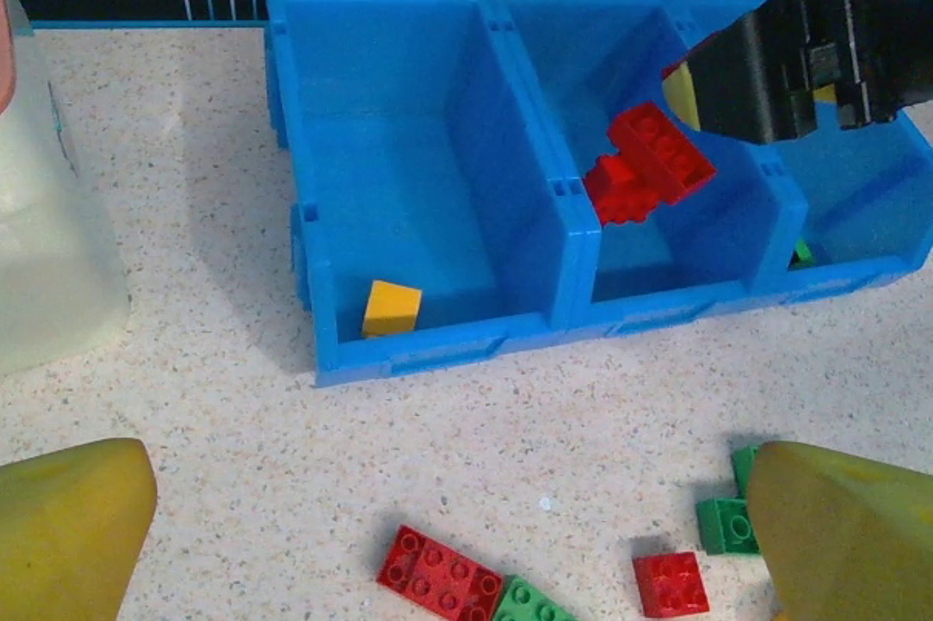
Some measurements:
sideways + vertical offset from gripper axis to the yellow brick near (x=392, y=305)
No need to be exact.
Left: 4 centimetres; down: 13 centimetres
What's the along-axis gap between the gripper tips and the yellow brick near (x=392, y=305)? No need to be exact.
25 centimetres
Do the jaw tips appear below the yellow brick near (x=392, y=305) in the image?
Yes
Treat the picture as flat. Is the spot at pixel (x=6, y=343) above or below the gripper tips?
Above
